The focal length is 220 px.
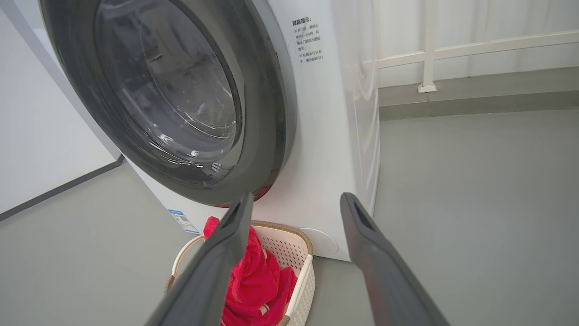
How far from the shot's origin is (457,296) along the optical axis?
1.439ft

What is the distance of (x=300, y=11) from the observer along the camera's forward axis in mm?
247

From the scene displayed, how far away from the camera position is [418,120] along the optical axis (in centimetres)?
101.5

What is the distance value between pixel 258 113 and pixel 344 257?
39.6 cm

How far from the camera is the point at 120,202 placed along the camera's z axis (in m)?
1.198

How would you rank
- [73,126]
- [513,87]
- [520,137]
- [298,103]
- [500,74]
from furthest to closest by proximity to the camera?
[73,126], [500,74], [513,87], [520,137], [298,103]

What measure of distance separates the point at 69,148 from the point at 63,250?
38.24 inches

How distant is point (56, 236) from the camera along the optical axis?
110.3cm

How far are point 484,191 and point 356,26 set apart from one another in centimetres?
60.0

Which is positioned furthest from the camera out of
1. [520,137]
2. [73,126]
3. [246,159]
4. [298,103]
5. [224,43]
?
[73,126]

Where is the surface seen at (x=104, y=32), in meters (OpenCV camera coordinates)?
(-0.314, -0.257, 0.361)

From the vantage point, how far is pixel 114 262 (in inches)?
32.11

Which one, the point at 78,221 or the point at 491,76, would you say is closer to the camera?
the point at 491,76

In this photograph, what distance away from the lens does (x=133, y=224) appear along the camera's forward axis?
0.987 m

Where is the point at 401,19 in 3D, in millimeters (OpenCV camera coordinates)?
(513, -738, 968)

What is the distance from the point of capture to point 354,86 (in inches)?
13.46

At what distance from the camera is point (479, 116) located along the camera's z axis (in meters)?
0.909

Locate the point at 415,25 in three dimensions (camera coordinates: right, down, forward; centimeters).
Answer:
(57.1, -71.0, 96.4)

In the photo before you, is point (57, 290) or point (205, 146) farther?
point (57, 290)

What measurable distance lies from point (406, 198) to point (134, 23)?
762 millimetres

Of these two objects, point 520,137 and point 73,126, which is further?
point 73,126

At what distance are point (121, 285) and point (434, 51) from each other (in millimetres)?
1537

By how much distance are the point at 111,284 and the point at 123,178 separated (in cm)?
97.2
